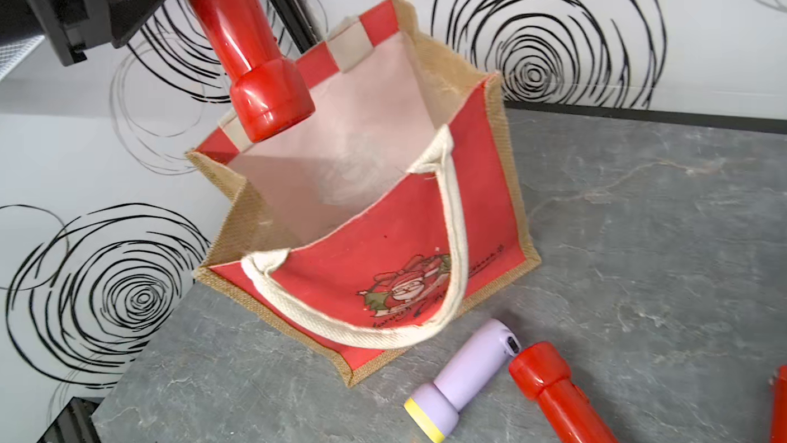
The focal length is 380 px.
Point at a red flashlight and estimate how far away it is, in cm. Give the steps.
Location: (539, 370)
Edges: (561, 441), (598, 415)
Size in pixels = sqrt((598 - 561)**2 + (441 - 415)**2) = 45 px
True size ~ 3.4 cm
Distance = focal length * true size / size in pixels = 380 * 3.4 / 45 = 28.7 cm
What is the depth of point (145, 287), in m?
0.675
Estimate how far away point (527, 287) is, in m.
0.402
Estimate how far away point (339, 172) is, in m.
0.466
